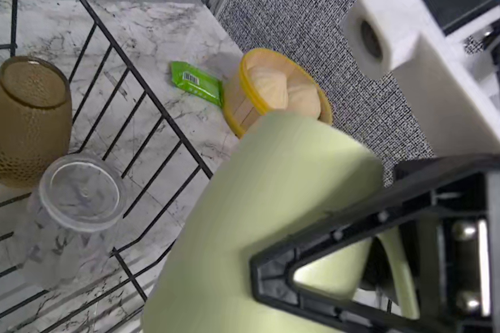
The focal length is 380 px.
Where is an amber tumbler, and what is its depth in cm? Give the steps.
Location: (24, 116)
Edge pixels: (8, 186), (40, 59)
Apparent size = sqrt((40 - 8)^2 + (186 - 59)^2) = 131 px
Real size: about 9.8 cm
Distance = focal length * real size / apparent size = 380 * 9.8 / 131 = 28.4 cm
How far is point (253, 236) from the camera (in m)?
0.131
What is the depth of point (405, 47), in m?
0.140
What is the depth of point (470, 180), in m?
0.114
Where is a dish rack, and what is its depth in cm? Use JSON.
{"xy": [125, 279], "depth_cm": 33.3}
